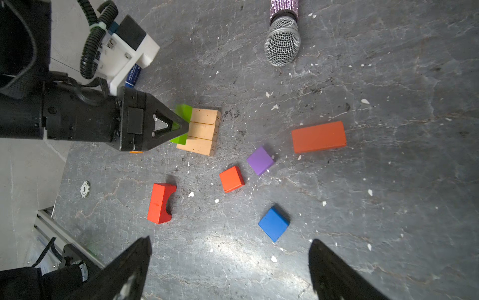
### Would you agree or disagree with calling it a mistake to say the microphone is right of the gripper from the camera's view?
Disagree.

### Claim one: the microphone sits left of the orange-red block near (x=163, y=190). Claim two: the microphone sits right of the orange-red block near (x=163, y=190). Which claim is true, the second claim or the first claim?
The second claim.

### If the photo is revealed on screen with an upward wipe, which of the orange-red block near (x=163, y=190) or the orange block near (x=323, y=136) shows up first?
The orange-red block.

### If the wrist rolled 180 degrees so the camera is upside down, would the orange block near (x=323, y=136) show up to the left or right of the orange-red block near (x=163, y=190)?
Left.

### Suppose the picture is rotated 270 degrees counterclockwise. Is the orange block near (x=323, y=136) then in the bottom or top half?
Bottom.

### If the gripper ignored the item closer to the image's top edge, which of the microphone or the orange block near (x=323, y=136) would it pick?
The orange block.

